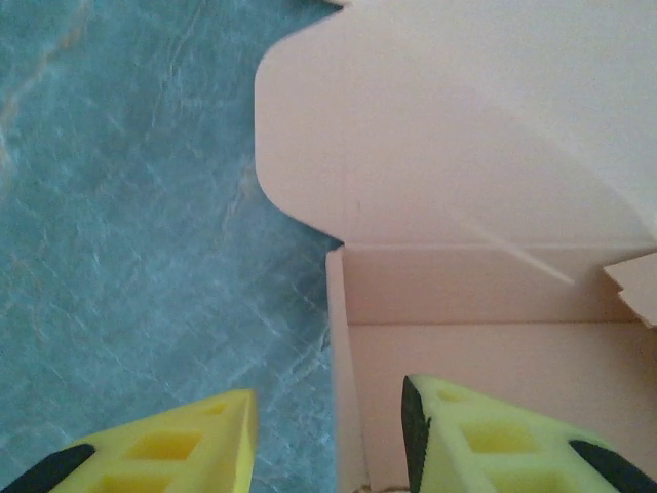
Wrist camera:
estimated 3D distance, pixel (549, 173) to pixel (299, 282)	12.5 cm
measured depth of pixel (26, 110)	17.9 cm
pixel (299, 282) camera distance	18.8 cm
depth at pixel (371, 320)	18.2 cm
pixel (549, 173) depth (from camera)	18.3 cm
